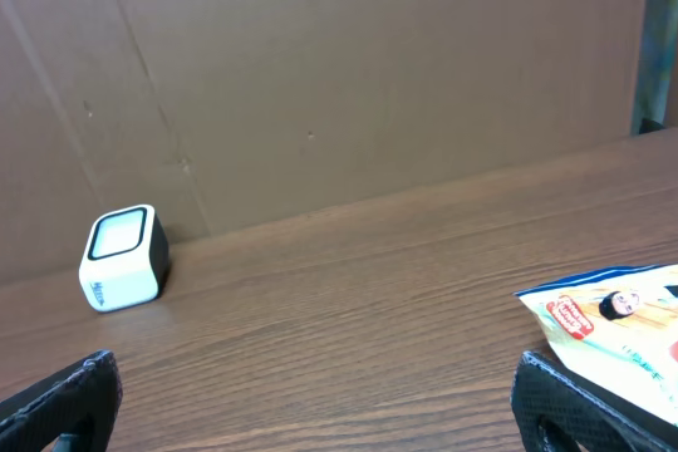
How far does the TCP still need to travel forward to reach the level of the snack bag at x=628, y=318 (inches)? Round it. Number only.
5
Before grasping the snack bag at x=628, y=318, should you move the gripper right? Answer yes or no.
Yes.
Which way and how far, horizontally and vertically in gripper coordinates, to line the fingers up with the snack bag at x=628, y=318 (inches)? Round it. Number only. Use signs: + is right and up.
[8, -3]
